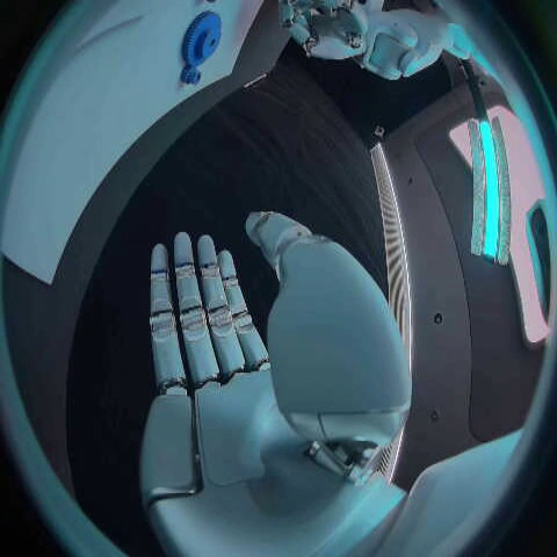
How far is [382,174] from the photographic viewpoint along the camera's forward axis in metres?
1.732

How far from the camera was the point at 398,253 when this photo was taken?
1.373 metres

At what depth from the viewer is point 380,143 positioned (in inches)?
77.85
